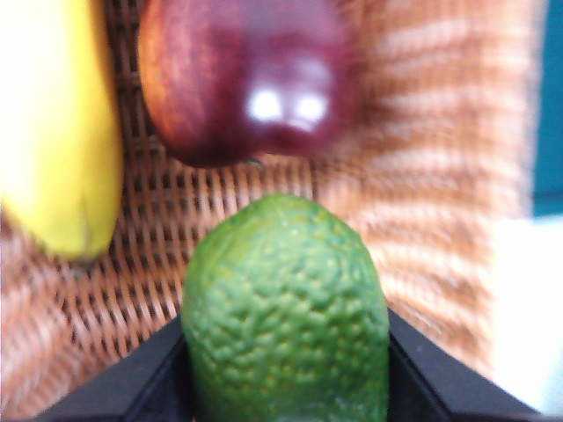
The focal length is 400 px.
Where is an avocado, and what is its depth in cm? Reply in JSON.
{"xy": [281, 281], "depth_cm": 7.6}
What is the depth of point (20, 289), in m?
0.15
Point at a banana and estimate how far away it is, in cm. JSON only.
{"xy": [57, 132], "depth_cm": 11.3}
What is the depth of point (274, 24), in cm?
9.8
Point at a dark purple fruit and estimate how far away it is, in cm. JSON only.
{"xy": [256, 80], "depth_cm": 10.1}
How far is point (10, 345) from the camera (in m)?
0.15
